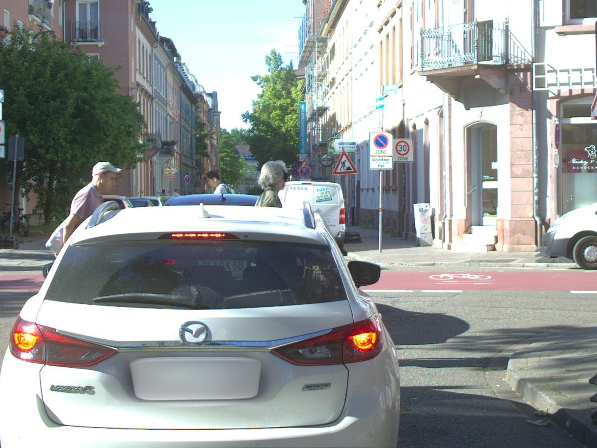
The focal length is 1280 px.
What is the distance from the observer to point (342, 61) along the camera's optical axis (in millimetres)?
77405

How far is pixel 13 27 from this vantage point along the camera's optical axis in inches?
1933

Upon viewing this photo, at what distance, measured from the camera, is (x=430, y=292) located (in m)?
18.4

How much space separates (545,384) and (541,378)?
0.34 m

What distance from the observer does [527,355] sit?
1149 centimetres

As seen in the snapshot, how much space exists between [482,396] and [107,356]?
519 centimetres

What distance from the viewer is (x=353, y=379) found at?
205 inches

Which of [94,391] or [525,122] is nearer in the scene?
[94,391]

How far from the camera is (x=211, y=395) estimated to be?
16.9 feet

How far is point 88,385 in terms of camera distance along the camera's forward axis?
513 cm

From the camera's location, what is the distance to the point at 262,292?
5.22m

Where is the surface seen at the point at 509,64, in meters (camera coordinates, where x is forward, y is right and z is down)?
(29.33, 4.84, -3.63)

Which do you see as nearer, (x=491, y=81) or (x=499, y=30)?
(x=491, y=81)

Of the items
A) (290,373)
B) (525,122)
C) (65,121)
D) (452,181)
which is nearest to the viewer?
(290,373)

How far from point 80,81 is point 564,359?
34.9m

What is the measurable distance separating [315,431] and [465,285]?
1479 cm

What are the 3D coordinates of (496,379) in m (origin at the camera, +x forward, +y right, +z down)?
(10.60, 1.64, 1.28)

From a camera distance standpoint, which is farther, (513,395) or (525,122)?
(525,122)

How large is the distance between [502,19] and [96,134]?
17.6 meters

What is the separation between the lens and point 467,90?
30.6 metres

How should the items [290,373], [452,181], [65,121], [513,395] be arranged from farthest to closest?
[65,121] > [452,181] > [513,395] > [290,373]

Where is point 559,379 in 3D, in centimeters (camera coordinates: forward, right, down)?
(986, 201, 119)

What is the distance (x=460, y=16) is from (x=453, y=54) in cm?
167
